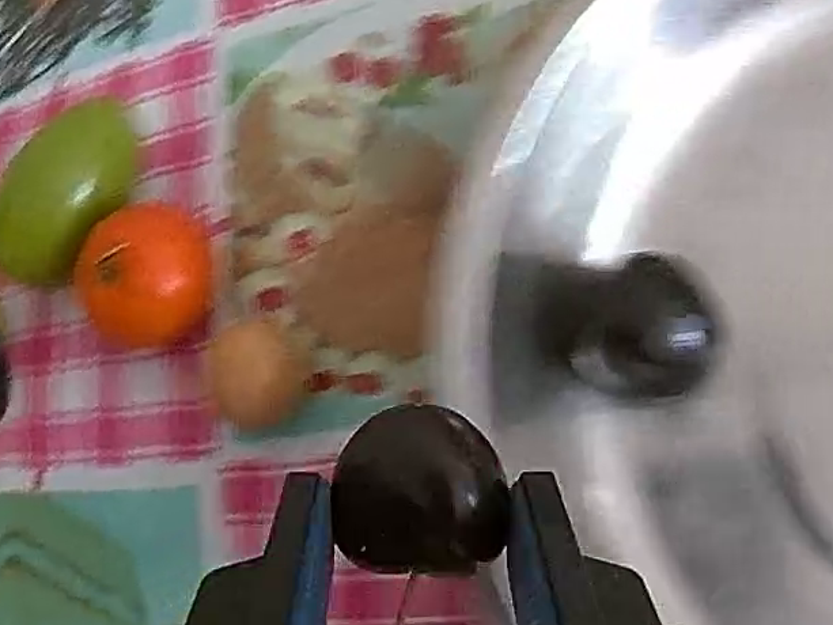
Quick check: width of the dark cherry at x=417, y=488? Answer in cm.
2.6 cm
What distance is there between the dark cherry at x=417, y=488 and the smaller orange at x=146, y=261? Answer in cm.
10.5 cm
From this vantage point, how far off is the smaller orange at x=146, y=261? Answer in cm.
19.0 cm
